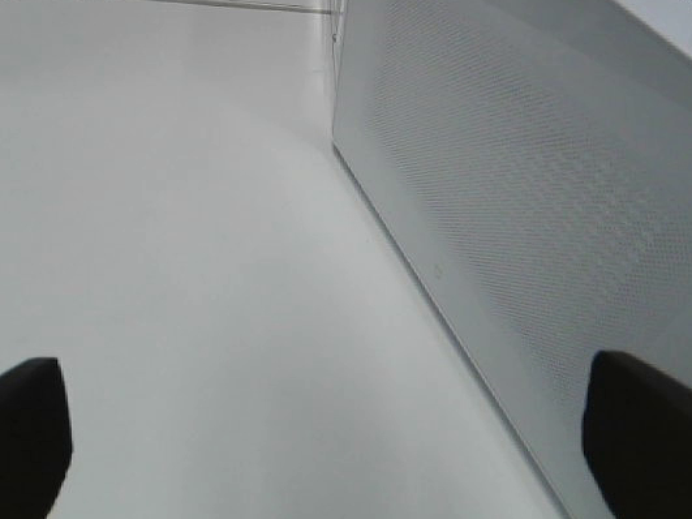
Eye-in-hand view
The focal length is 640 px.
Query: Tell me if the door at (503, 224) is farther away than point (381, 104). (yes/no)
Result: no
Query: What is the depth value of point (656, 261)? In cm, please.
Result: roughly 26.9 cm
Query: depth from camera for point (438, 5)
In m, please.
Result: roughly 0.366 m
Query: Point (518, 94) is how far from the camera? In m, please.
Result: roughly 0.320 m
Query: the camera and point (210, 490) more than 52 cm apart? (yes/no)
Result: no
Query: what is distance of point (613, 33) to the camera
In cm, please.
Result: roughly 25.7 cm
